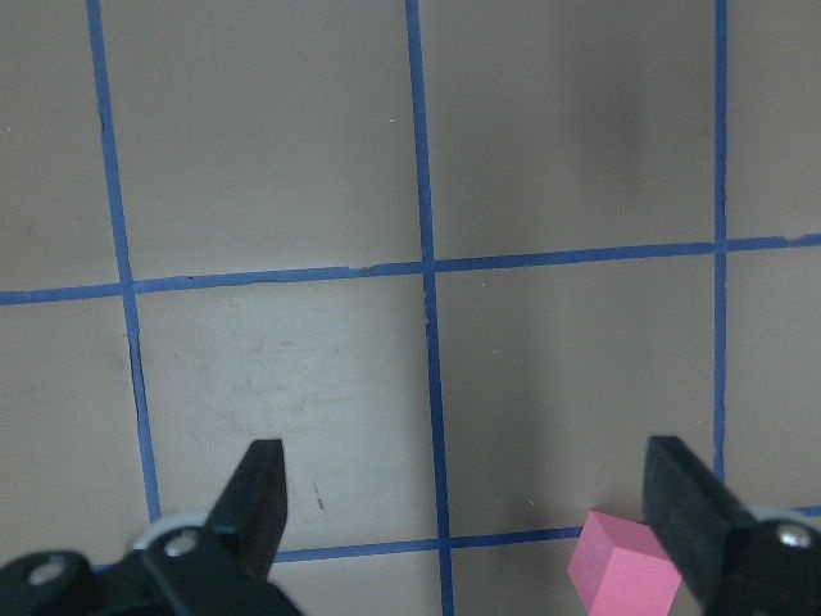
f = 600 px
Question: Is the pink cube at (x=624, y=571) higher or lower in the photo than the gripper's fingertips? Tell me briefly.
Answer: The pink cube at (x=624, y=571) is lower in the photo.

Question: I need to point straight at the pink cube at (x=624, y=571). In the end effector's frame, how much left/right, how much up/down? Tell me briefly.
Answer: It's 5.4 in to the right and 8.6 in down.

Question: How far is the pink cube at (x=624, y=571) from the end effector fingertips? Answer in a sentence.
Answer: The gap between the jaw tips and the pink cube at (x=624, y=571) is about 14.3 in.

